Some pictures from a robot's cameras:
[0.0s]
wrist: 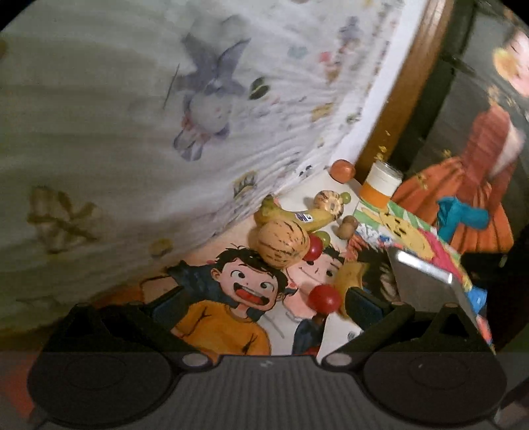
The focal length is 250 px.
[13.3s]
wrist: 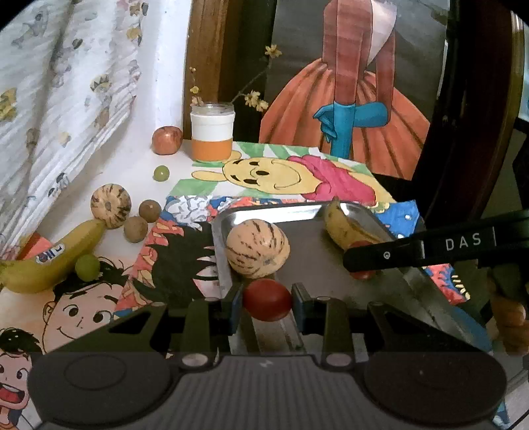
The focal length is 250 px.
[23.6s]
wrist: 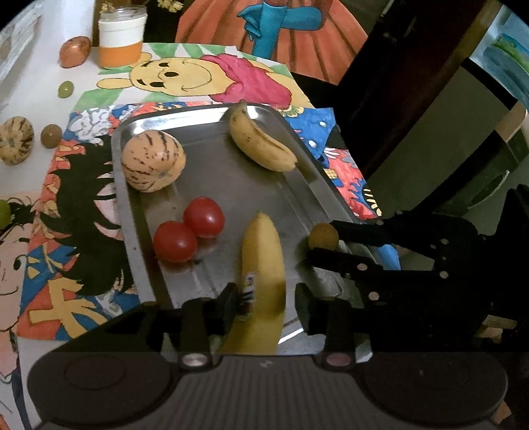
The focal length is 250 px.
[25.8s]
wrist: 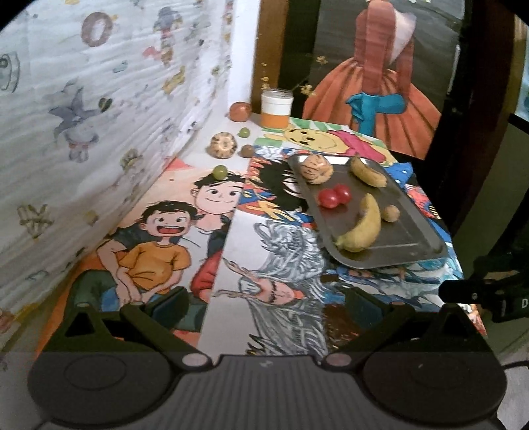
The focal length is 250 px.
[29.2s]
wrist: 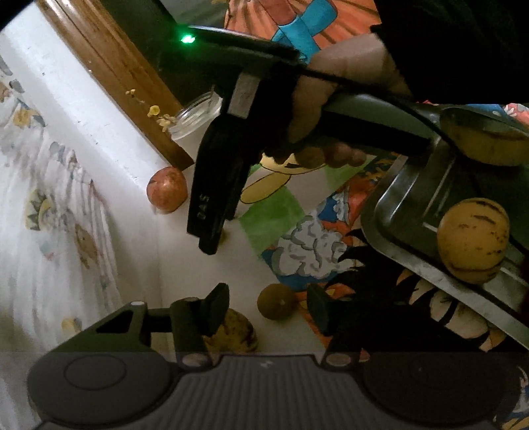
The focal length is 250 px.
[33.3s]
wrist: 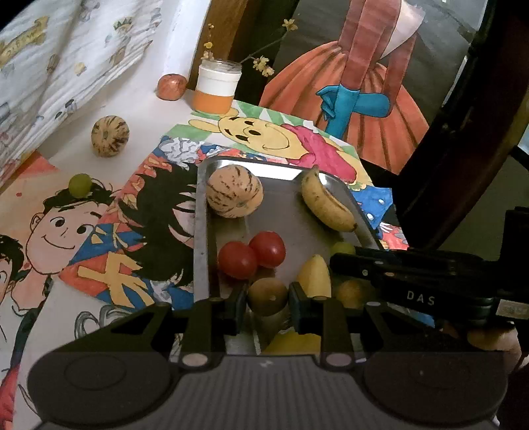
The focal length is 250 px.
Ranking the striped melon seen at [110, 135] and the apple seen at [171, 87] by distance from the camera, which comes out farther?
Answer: The apple.
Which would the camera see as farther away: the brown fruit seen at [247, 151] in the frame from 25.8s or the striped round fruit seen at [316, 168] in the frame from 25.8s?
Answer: The brown fruit.
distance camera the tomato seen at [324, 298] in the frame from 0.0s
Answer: 23 cm.
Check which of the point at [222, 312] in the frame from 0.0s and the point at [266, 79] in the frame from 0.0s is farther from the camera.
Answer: The point at [222, 312] in the frame from 0.0s.
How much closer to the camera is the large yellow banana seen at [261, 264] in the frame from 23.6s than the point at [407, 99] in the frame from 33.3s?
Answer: 50 cm.
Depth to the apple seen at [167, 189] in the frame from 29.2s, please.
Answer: 33 cm.
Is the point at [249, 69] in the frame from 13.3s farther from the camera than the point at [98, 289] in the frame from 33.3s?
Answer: Yep.
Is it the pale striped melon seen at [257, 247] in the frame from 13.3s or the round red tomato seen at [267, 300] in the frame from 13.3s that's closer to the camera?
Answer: The round red tomato.
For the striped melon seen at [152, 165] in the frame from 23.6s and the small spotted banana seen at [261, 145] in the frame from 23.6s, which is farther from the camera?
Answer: The small spotted banana.
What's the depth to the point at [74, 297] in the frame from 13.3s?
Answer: 16 cm.
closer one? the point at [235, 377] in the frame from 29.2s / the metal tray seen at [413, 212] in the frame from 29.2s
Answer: The point at [235, 377] in the frame from 29.2s.
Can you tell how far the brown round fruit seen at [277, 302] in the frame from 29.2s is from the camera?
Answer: 16 cm.
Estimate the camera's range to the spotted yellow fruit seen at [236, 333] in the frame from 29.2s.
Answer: 15 cm.
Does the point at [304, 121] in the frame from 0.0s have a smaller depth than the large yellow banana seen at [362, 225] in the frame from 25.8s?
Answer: Yep.
